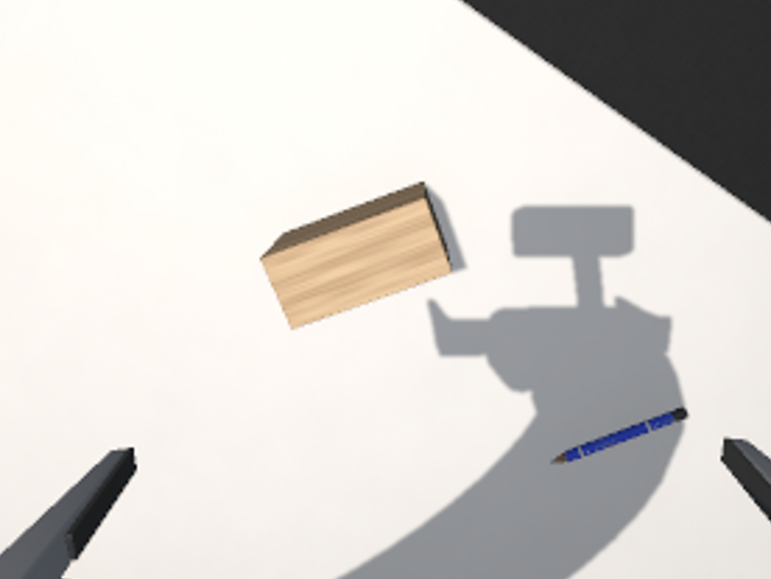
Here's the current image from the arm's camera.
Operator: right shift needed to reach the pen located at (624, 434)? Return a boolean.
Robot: true
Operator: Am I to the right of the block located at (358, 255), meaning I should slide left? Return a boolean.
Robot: true
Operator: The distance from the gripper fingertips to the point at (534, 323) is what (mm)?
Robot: around 361 mm
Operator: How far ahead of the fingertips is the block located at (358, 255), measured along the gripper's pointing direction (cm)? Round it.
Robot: around 27 cm
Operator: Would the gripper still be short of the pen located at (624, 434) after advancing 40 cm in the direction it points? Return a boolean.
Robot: false
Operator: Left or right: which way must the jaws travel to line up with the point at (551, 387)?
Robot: right
